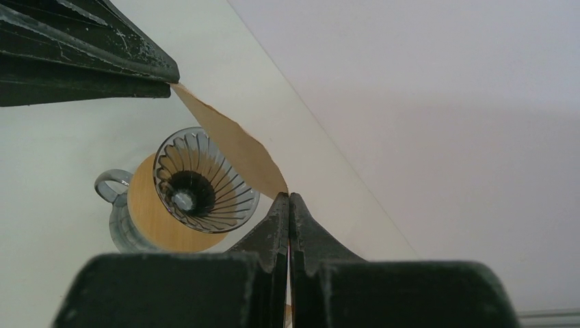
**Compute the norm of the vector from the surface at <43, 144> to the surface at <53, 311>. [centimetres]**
19 cm

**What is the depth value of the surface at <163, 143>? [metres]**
0.27 m

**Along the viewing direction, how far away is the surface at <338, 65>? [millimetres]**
641 mm

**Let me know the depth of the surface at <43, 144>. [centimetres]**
35 cm

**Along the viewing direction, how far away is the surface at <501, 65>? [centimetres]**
50 cm

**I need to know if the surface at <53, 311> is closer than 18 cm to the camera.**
no

